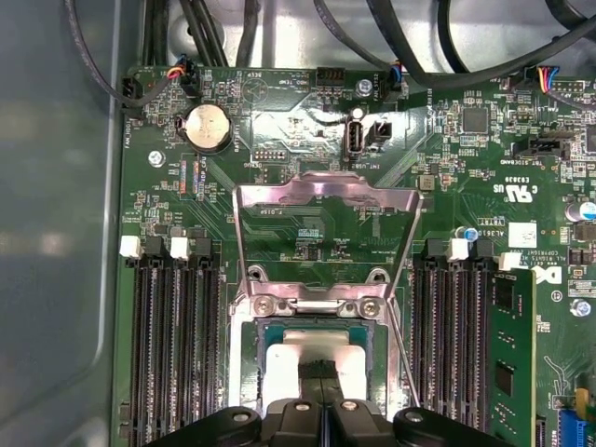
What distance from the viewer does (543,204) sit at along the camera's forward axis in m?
0.169

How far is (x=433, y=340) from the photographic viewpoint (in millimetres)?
163

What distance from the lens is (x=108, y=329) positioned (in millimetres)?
162

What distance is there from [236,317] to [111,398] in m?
0.068

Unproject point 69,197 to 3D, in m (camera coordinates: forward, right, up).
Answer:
(0.135, -0.084, 0.011)

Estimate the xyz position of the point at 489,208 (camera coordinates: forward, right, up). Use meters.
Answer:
(0.169, 0.089, 0.009)

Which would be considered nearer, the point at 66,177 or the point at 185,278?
the point at 66,177

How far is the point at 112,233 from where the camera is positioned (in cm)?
16.4

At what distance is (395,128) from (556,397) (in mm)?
143

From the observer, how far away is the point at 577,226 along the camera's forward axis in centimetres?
16.7

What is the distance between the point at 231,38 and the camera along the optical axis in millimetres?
188

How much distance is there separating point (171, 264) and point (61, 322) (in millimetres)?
46

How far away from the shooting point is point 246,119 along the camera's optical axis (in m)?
0.170

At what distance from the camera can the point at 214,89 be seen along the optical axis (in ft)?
0.560

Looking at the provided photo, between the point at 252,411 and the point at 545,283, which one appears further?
the point at 545,283

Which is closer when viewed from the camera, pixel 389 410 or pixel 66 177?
pixel 66 177

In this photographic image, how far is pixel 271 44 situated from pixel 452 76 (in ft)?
0.292
